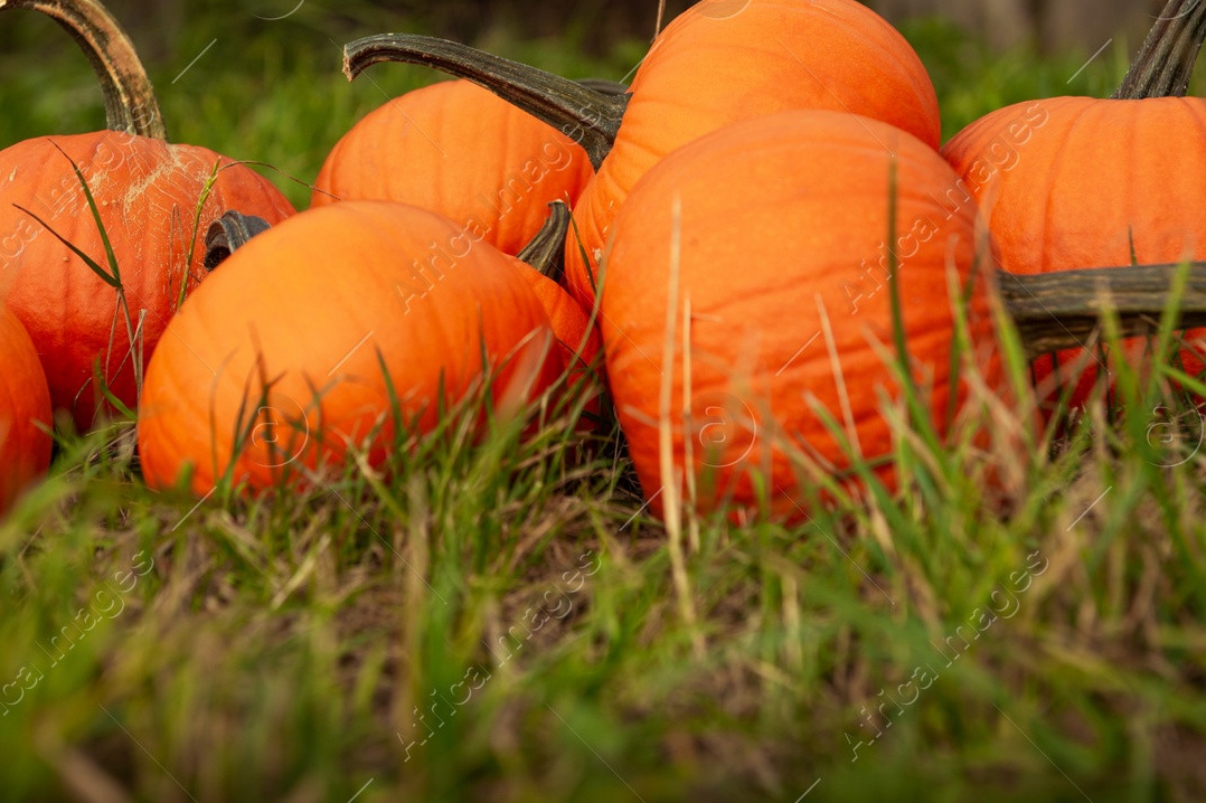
Depth comparison of the orange pumpkin at (700,90) and the pumpkin with long curved stem at (831,310): the farther is the orange pumpkin.
From the viewpoint of this photo, the dry grass stalk at (670,441) is 30.9 in away.
Comparing the pumpkin stem at (1152,295) with the point at (123,337), the nearer to the camera is the pumpkin stem at (1152,295).
From where the picture was taken, the point at (170,386) is about 33.1 in away.
